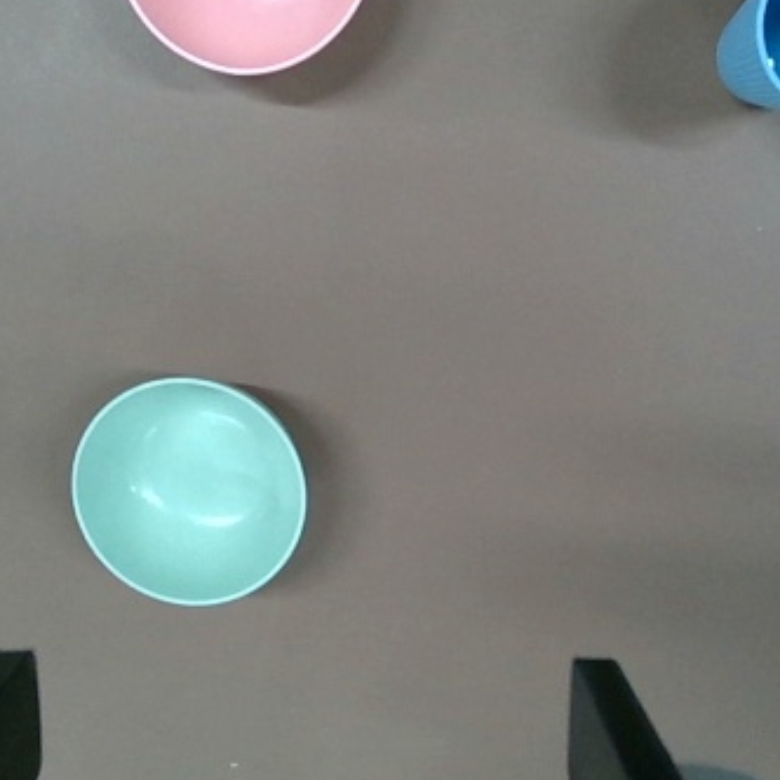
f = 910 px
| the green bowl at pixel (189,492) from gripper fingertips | 413 mm |
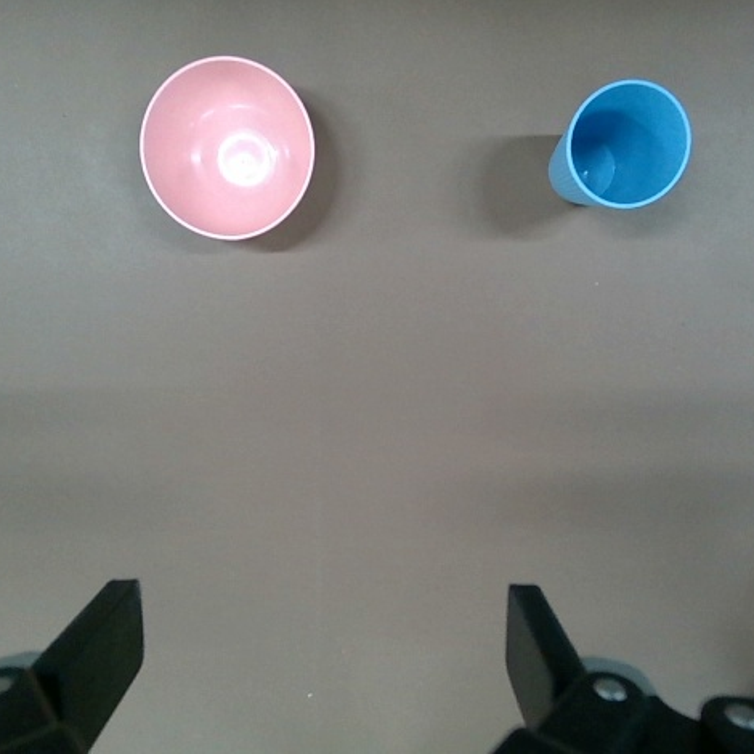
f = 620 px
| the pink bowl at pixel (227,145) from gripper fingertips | 445 mm |
